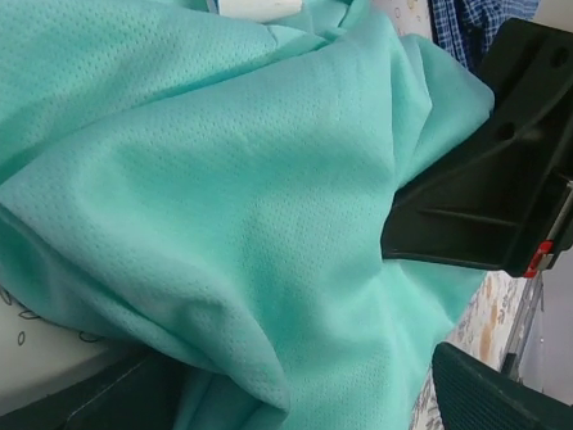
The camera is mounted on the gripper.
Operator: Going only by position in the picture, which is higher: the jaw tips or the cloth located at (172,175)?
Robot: the cloth located at (172,175)
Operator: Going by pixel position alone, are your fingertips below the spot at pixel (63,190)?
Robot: yes
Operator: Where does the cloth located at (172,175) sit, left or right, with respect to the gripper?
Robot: left
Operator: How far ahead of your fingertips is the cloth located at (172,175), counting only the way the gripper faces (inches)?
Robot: 0.4
